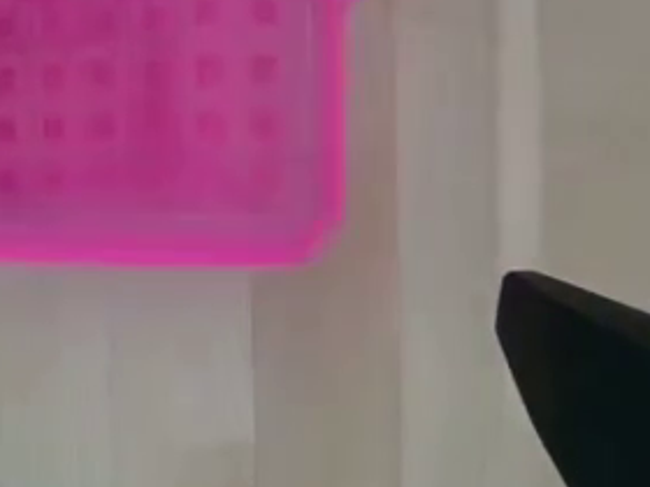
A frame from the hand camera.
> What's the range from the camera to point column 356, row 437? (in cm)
About 25.8 centimeters from the camera.
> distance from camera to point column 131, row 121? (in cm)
Around 22.7 centimeters.
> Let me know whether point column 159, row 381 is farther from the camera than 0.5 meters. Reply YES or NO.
NO
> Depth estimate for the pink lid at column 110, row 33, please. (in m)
About 0.223 meters from the camera.
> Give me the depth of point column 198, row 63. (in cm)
22.5 centimeters from the camera.
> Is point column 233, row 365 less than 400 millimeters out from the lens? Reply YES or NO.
YES
